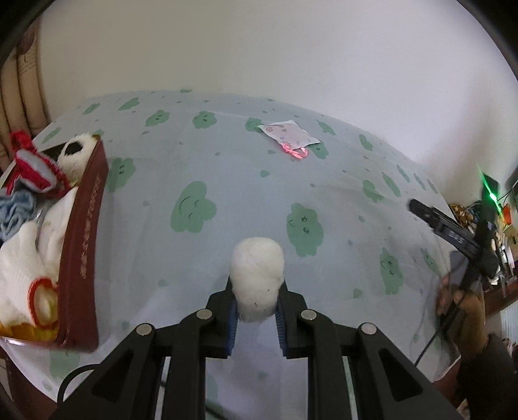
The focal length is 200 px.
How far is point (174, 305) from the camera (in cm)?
14.1
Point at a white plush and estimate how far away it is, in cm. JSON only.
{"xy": [258, 258], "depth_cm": 9.7}
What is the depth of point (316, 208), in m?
0.243
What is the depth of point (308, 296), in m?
0.176
